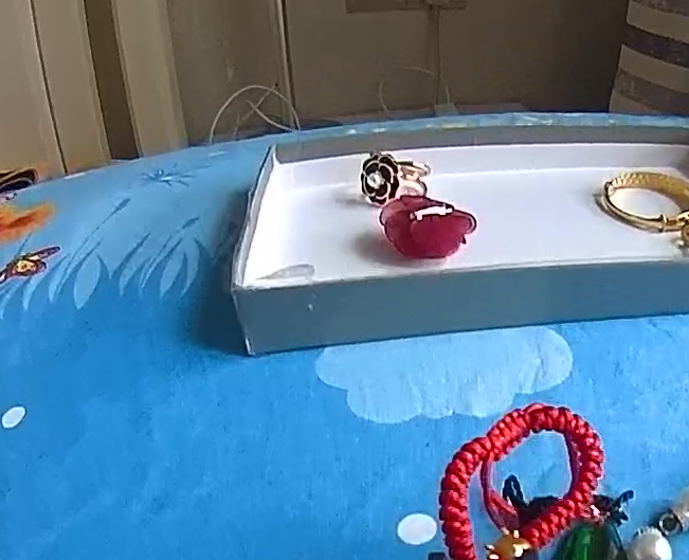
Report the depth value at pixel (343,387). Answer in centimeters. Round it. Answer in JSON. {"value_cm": 25}
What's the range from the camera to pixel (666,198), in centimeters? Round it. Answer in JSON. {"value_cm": 36}
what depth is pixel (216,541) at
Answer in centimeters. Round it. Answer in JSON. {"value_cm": 20}
